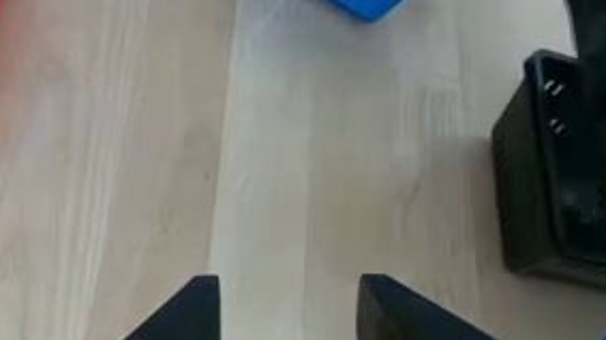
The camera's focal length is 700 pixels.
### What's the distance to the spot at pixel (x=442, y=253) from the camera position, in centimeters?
Around 35.8 cm.

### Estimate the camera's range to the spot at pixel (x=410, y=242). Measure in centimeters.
35.3 cm or so.

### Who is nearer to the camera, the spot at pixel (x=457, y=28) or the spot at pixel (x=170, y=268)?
Going with the spot at pixel (x=170, y=268).

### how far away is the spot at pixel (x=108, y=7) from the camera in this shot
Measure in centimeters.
Somewhere near 34.7 cm.

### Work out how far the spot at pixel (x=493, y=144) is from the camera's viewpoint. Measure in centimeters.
It's roughly 39.7 cm from the lens.

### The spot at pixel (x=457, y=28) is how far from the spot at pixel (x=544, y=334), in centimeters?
About 19.1 cm, straight-line.

